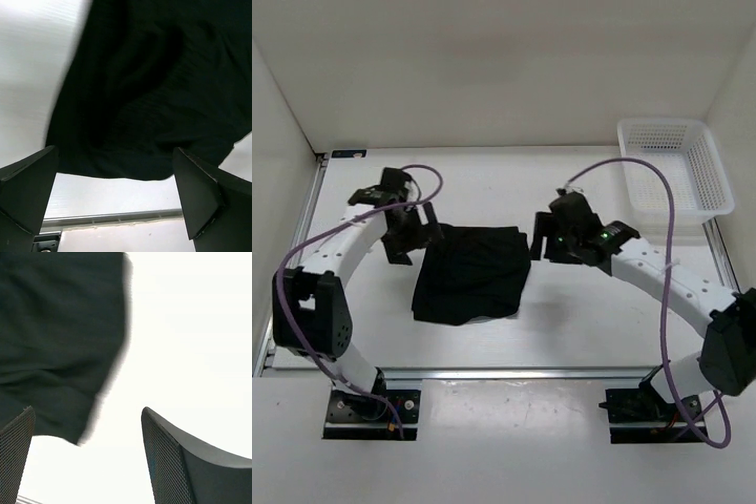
Query: does the gripper need to shift right to line up with the shorts at x=23, y=333
(yes/no)
Result: No.
Query: Say the depth of the shorts at x=23, y=333.
Result: The shorts at x=23, y=333 sits about 29.7 centimeters away.
